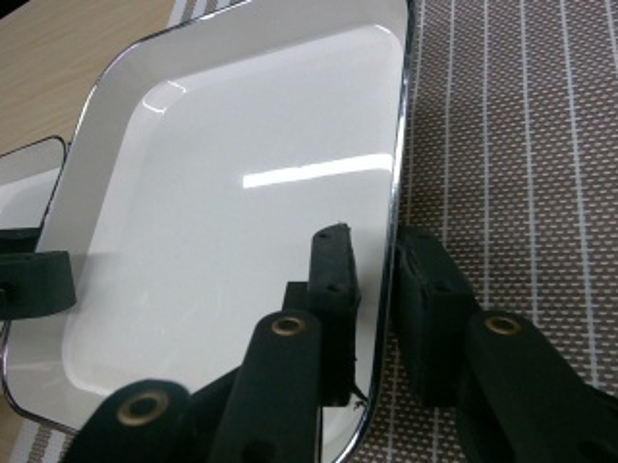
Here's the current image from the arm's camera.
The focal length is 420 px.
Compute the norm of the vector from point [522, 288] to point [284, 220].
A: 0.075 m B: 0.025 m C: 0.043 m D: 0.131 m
A
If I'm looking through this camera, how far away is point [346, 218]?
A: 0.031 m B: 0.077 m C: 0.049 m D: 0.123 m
D
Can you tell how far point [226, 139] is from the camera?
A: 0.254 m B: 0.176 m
B
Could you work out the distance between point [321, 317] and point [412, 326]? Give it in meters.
0.018 m
